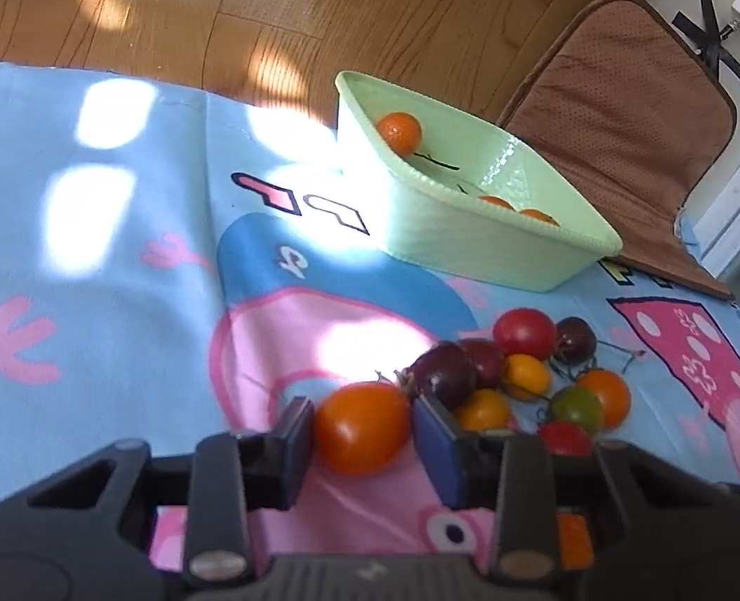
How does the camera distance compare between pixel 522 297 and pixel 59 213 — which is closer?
pixel 59 213

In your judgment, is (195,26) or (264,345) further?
(195,26)

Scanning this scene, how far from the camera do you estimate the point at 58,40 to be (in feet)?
0.951

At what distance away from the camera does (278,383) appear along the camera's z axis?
177 mm

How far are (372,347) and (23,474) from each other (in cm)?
14.1

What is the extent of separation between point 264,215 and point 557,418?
6.50 inches

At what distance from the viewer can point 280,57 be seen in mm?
384

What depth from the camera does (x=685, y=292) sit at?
48.0 centimetres

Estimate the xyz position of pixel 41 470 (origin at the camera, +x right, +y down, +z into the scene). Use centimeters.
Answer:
(-8.9, 4.6, 11.5)

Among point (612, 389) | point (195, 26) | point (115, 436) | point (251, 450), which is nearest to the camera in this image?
point (251, 450)

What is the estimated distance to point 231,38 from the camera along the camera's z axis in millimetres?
360

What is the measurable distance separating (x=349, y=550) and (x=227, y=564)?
0.298 ft

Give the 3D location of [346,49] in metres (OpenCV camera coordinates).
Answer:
(-0.019, -0.208, 0.398)

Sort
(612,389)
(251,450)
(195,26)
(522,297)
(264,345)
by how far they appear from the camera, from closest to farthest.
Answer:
(251,450), (264,345), (612,389), (522,297), (195,26)

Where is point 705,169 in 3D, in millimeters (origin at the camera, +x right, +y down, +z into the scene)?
(486, -187, 626)

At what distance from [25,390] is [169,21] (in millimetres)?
317

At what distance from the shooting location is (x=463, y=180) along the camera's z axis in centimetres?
41.0

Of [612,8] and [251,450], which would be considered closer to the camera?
[251,450]

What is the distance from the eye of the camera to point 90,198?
0.202 m

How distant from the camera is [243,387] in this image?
0.169 meters

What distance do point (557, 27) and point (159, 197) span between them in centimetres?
40.3

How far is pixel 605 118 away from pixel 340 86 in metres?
0.341

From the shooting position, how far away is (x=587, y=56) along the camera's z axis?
1.419 ft
